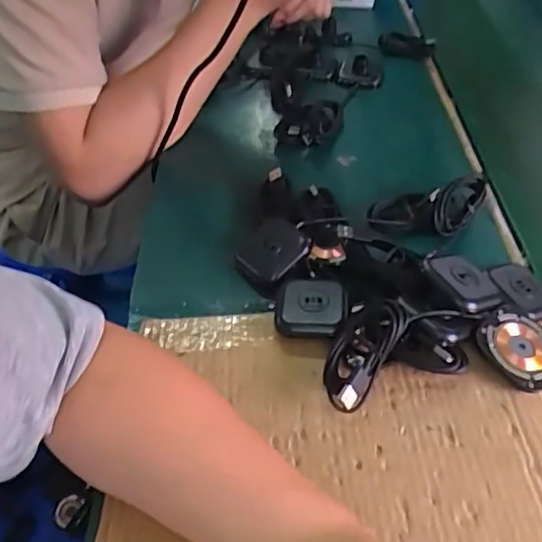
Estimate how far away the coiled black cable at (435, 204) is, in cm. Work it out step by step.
Edge pixels: (368, 224), (485, 189)
Physical span ~ 11.2 cm
Apparent span = sqrt((485 - 368)**2 + (224 - 189)**2) = 122 px
Focal length ~ 580 px
Depth = focal length * physical span / apparent span = 580 * 11.2 / 122 = 53.2 cm
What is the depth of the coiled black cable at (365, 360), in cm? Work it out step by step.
Edge pixels: (397, 302), (334, 408)
Physical span ~ 8.8 cm
Apparent span = sqrt((397 - 334)**2 + (408 - 302)**2) = 123 px
Depth = focal length * physical span / apparent span = 580 * 8.8 / 123 = 41.5 cm
